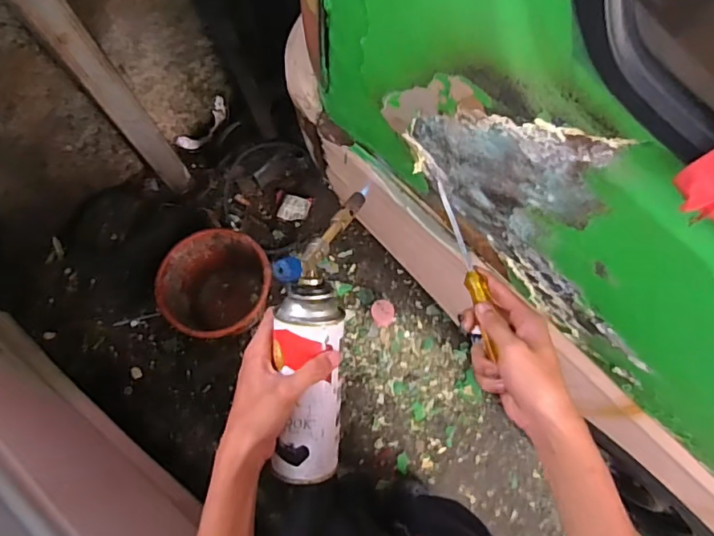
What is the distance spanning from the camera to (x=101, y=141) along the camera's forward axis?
133.4 centimetres

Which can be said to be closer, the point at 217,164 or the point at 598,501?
the point at 598,501

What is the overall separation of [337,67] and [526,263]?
0.299m

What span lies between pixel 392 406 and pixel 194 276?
622mm

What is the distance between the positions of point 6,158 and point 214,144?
55.9cm

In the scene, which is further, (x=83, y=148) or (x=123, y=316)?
(x=123, y=316)

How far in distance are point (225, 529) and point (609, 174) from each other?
0.407 metres

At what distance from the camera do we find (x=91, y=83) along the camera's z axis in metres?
1.084

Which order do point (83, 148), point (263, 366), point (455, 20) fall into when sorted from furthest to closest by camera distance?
point (83, 148), point (263, 366), point (455, 20)

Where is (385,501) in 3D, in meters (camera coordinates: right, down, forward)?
(0.071, 0.580, 1.338)

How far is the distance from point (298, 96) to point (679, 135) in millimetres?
534

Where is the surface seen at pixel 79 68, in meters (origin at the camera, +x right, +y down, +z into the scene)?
(-0.535, -0.385, 1.037)

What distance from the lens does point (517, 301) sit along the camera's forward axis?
49.9cm

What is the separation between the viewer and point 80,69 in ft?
3.413

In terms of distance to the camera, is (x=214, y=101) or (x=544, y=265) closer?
(x=544, y=265)

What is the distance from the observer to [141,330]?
1.457 meters

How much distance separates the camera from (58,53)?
0.981 m

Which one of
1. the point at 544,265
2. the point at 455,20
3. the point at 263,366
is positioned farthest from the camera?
the point at 544,265

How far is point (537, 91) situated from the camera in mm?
384

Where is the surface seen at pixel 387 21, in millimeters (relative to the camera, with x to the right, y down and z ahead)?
(26, -204, 444)

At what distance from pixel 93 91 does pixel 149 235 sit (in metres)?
0.436

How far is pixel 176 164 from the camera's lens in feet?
4.695

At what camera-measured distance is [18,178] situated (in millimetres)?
1224
